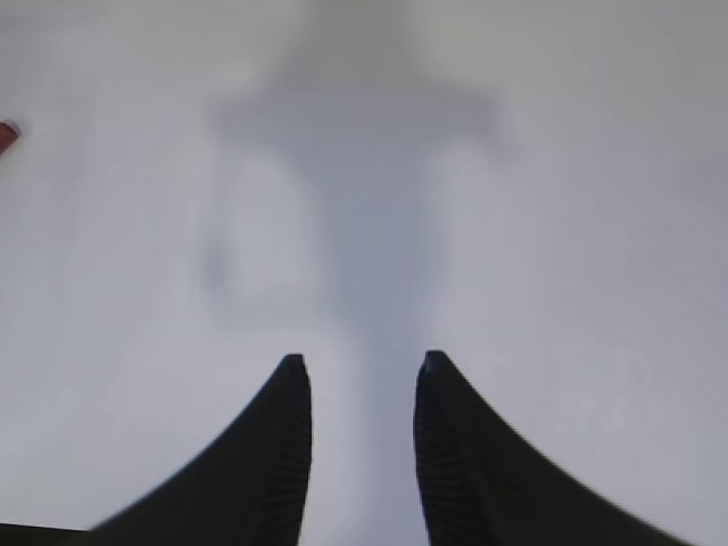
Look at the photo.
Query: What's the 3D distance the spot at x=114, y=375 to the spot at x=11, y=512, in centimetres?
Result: Roughly 10.3 centimetres in a straight line.
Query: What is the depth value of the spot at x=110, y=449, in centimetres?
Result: 33.8 centimetres.
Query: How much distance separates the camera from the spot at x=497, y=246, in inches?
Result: That's 13.8 inches.
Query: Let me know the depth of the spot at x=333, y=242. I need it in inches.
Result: Maybe 13.5 inches.
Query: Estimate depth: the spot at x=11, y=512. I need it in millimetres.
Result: Depth: 336 millimetres.
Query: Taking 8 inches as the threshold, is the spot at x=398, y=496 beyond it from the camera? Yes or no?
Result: yes
